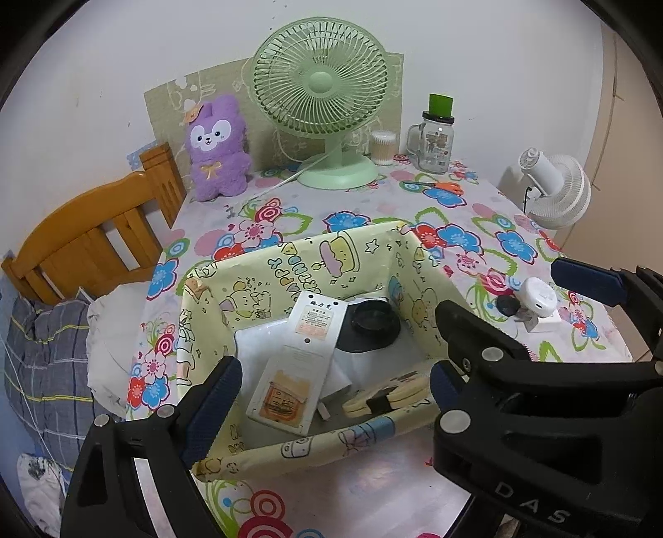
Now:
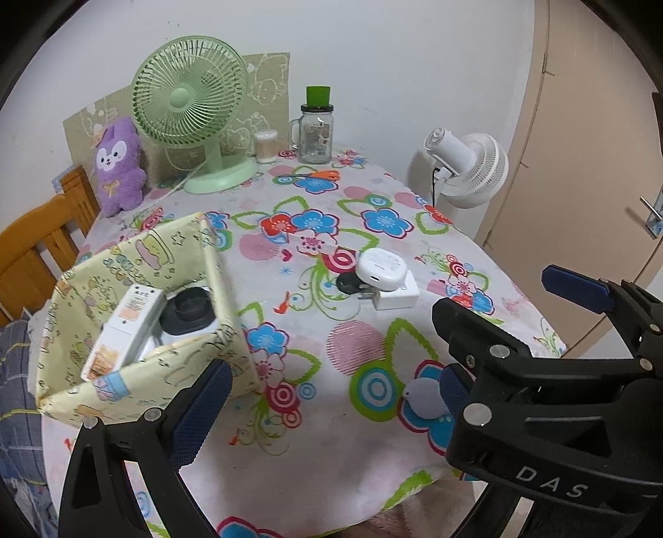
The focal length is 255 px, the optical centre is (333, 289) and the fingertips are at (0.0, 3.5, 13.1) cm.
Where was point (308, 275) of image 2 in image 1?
[472, 294]
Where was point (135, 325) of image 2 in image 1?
[326, 345]
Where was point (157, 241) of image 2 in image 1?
[348, 246]
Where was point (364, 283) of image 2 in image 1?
[526, 309]
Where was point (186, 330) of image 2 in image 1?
[364, 348]
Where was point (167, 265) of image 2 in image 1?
[349, 273]
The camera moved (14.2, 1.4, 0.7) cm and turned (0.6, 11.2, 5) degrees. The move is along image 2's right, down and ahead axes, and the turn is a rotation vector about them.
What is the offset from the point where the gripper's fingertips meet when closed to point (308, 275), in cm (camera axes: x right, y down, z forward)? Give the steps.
In image 1: (472, 294)
Lens distortion: too large to triangulate
Depth ≈ 30.0 cm
Right of the camera = (x - centre x) · depth / focal length = (308 - 333) · 30.0 / 255 = -2.9 cm
Down from the camera = (y - centre y) · depth / focal length = (275 - 289) · 30.0 / 255 = -1.6 cm
Offset = (right, down, depth) - fingertips = (-2.9, -1.6, 30.0) - (0.0, 3.5, 13.1) = (-2.9, -5.1, 16.9) cm
Between the fingers? no
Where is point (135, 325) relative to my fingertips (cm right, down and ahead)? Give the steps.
In image 1: (326, 345)
Lens distortion: too large to triangulate
Depth ≈ 17.9 cm
Right of the camera ≈ -18.1 cm
Down from the camera ≈ 3.3 cm
Offset = (right, down, depth) - fingertips = (-18.1, 3.3, 17.9) - (0.0, 3.5, 13.1) = (-18.1, -0.2, 4.8) cm
Between the fingers? no
